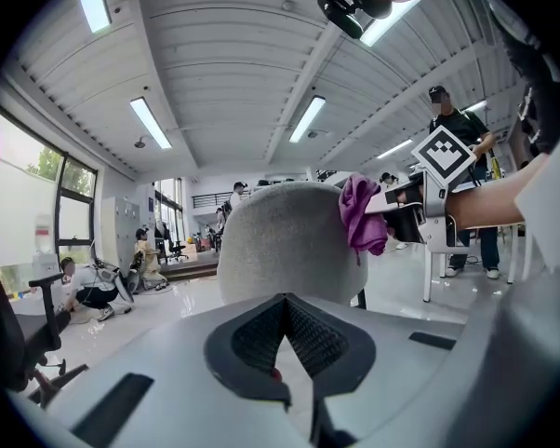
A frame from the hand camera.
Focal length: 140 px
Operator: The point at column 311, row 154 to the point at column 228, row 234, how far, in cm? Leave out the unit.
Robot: 454.5
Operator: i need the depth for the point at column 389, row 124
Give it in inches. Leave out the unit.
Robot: 101.6
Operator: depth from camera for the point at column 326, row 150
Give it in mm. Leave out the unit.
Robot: 3942
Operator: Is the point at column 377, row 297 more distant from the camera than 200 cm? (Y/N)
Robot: N
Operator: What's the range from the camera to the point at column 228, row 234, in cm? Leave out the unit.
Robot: 26.3
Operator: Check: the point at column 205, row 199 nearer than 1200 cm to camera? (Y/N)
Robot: Y
